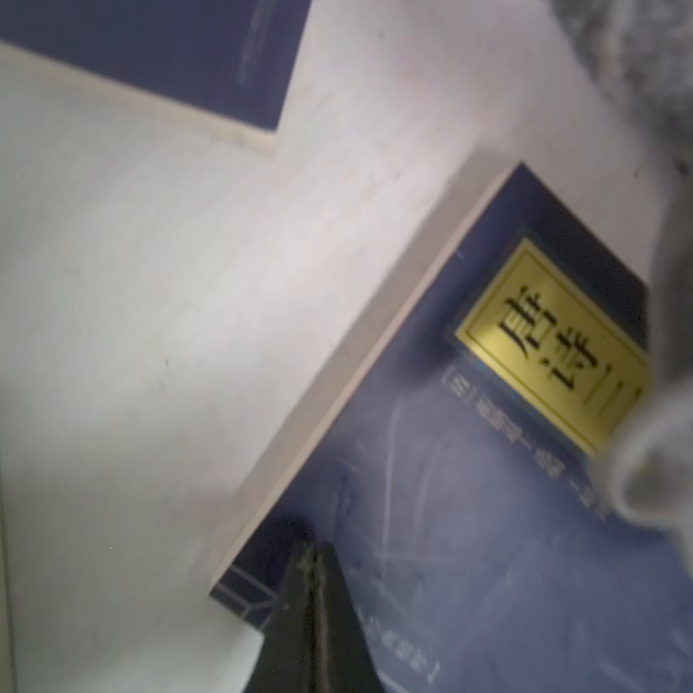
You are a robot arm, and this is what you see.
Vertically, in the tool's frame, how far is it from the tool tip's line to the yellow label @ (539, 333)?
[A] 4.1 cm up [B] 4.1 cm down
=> A
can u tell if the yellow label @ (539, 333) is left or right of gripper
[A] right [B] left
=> A
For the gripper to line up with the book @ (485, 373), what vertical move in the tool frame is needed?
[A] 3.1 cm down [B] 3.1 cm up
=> B
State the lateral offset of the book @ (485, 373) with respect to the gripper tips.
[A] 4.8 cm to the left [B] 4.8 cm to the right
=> B
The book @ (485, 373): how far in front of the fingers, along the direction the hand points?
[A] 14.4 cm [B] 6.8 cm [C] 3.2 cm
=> C
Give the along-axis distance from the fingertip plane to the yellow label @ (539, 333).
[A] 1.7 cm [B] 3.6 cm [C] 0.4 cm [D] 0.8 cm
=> B
